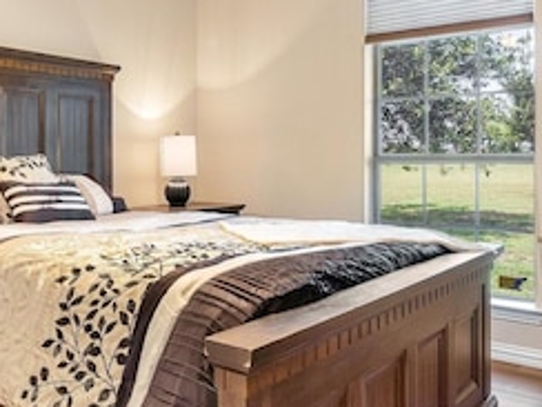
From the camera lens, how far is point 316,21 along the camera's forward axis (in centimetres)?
415

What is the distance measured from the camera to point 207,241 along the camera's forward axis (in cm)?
212

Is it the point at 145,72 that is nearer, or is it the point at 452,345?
the point at 452,345

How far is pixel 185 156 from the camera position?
413cm

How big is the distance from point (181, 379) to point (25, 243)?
2.93ft

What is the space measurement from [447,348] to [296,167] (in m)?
2.22

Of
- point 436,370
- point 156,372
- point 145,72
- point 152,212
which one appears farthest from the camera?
point 145,72

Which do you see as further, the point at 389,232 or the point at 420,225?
the point at 420,225

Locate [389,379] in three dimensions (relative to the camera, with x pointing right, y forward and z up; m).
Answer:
(0.31, 1.87, -0.48)

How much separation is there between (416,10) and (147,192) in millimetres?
2126

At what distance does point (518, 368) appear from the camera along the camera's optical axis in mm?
3575

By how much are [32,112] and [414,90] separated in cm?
232

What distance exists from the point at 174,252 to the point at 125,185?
2457 millimetres

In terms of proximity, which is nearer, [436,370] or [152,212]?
[436,370]

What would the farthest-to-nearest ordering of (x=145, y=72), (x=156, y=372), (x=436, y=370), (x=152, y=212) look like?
(x=145, y=72), (x=152, y=212), (x=436, y=370), (x=156, y=372)

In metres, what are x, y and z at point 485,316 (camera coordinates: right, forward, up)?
(0.80, 2.64, -0.43)

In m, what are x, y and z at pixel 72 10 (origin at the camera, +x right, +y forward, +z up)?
(-1.27, 3.70, 1.23)

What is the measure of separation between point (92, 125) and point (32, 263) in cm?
216

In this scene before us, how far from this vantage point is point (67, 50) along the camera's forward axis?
3687mm

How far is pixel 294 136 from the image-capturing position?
4305mm

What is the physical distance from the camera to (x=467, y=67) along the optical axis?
3.79m

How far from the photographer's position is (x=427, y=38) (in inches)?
152

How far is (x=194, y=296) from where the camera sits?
1440 mm
